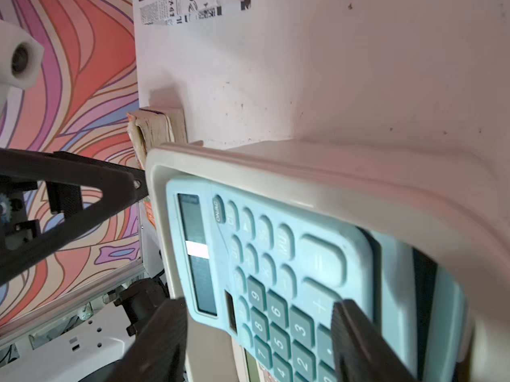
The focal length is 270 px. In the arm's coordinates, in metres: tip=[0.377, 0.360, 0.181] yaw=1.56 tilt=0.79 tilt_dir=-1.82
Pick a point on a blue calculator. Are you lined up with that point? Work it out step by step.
Blue calculator: at (270, 259)
Where the gripper would land if it went straight down: (326, 264)
Offset right in the image: about -0.036 m
Offset up in the image: about -0.016 m
Image right, in the arm's axes = (cos(yaw), sin(yaw)) = (cos(1.56), sin(1.56)) = (0.011, 1.000)
Image up, in the arm's axes = (-sin(yaw), cos(yaw)) = (-1.000, 0.011)
Move = offset right * image right + offset up * image up = -0.036 * (0.011, 1.000) + (-0.016) * (-1.000, 0.011) = (0.016, -0.036) m
Goal = tip + move = (0.377, 0.360) + (0.016, -0.036) = (0.393, 0.324) m
Length of the move = sqrt(0.016^2 + (-0.036)^2) = 0.039 m
Lined up (within 0.02 m)? 0.039 >= 0.02, so no
